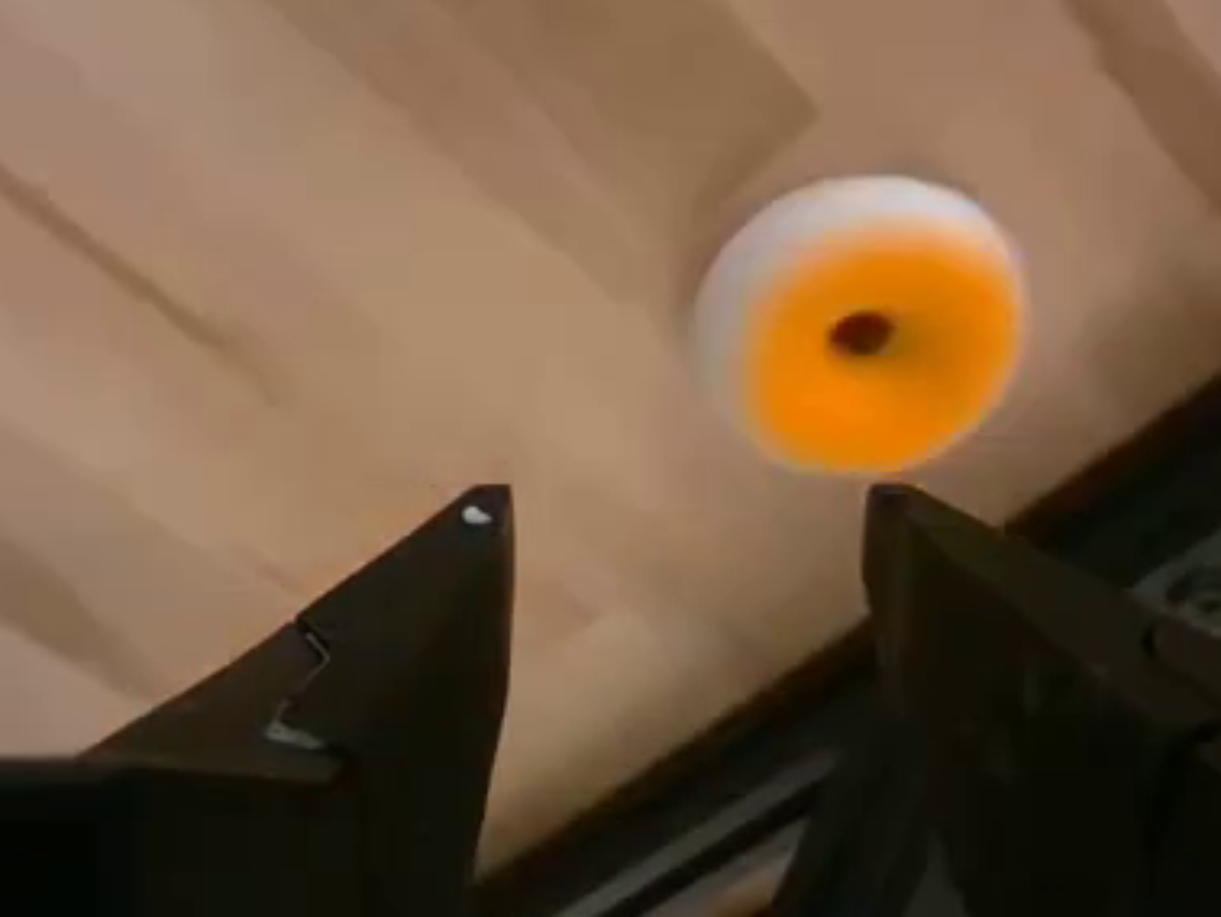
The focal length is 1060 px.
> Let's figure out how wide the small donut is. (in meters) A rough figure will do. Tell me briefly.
I'd say 0.05 metres.
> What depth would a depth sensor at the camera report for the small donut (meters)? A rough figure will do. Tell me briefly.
0.15 metres from the camera.
